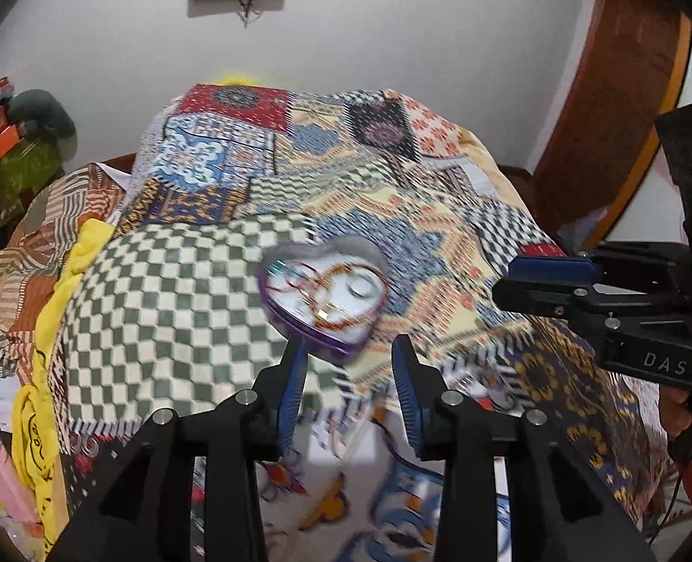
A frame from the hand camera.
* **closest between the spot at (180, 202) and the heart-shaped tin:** The heart-shaped tin.
